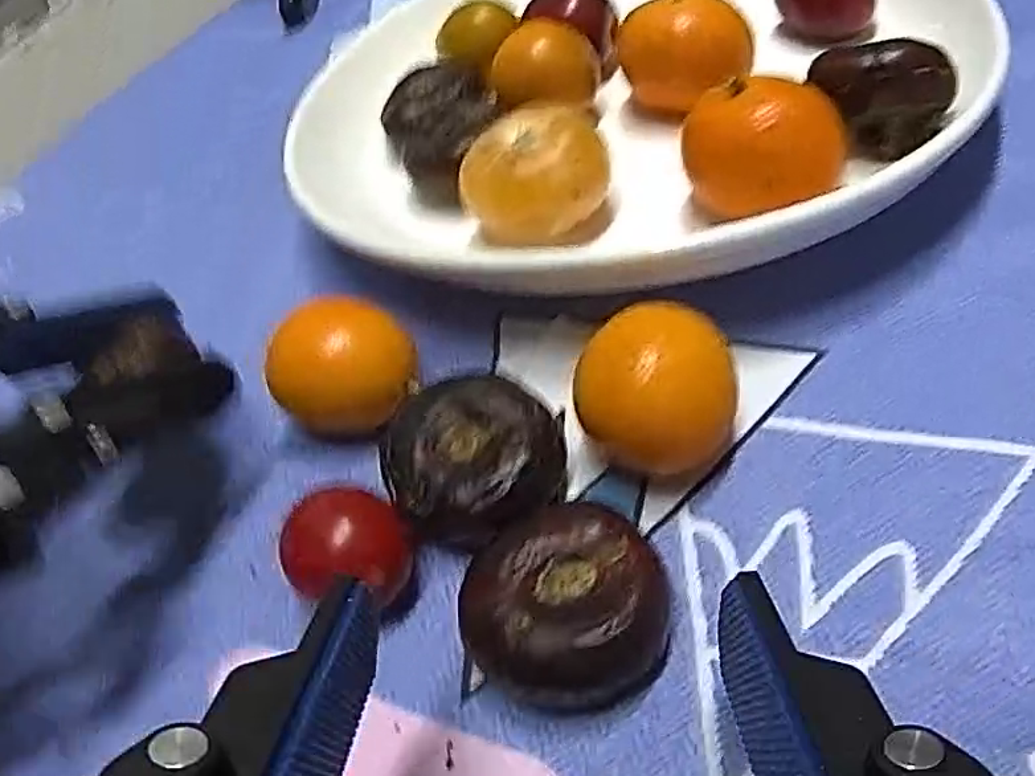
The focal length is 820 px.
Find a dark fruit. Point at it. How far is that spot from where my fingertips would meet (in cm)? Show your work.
Where the fingertips would meet: at (559, 610), depth ≈ 12.9 cm
Dark fruit: at (563, 609), depth ≈ 14.4 cm
Forward = object depth - fingertip depth = 14.4 - 12.9 = 1.5 cm
Right of the fingertips ≈ 0.1 cm
Down from the fingertips ≈ 0.4 cm
Straight-line distance = √(forward² + right² + down²) = √(1.5² + 0.1² + 0.4²) = 1.6 cm
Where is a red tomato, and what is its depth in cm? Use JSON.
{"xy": [343, 533], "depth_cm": 16.2}
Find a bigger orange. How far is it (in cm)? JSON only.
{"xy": [680, 43], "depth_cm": 24.3}
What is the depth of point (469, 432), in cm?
17.8
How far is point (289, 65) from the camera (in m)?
0.442
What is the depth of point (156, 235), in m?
0.333
